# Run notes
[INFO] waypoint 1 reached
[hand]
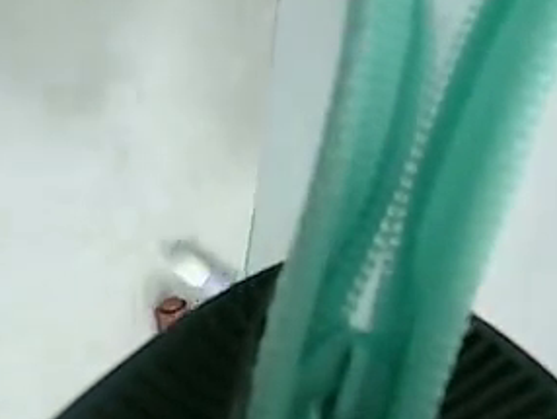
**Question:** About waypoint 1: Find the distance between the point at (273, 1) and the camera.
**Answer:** about 361 millimeters

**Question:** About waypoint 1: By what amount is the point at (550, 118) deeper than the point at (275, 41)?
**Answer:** about 117 millimeters

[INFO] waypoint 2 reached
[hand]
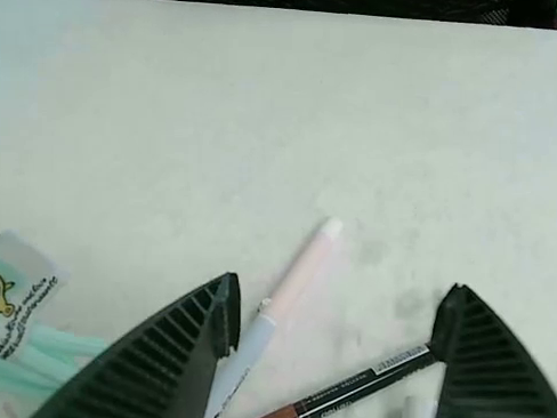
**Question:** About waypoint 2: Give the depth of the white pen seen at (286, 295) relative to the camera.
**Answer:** about 268 millimeters

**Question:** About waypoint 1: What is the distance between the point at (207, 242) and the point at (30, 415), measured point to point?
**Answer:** about 90 millimeters

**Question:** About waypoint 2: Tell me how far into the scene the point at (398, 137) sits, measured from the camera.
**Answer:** about 328 millimeters

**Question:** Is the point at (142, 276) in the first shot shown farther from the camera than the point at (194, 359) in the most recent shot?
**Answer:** yes

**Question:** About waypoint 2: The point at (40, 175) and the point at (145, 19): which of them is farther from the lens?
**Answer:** the point at (145, 19)

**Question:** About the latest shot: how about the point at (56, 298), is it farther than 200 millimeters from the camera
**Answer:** yes

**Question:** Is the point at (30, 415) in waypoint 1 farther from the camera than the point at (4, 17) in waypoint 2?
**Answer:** no

